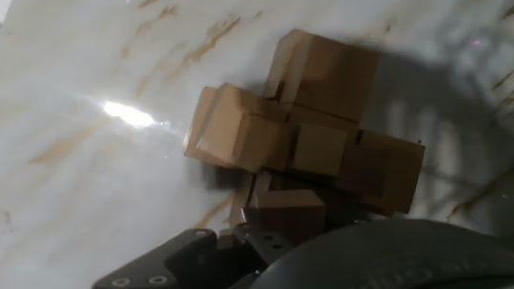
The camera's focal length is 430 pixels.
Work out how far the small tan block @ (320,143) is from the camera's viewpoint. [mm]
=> 273 millimeters
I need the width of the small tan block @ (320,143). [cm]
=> 3.0 centimeters
